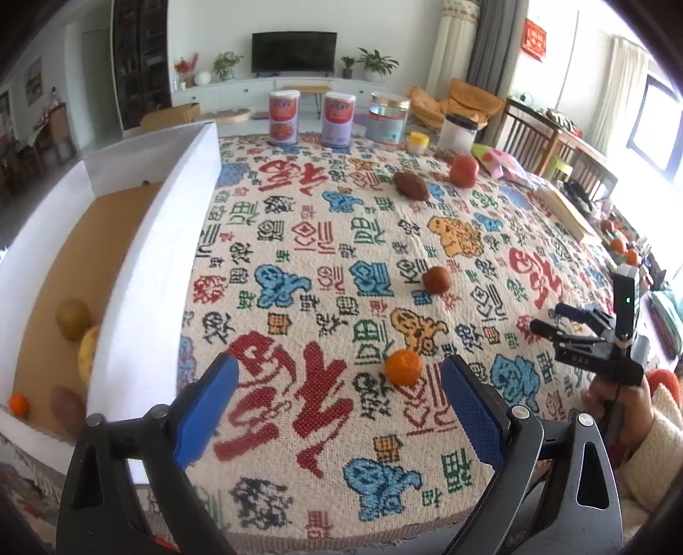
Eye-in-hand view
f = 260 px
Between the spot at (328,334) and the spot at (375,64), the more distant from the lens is the spot at (375,64).
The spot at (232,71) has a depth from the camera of 1939 mm.
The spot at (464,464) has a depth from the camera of 169 mm.
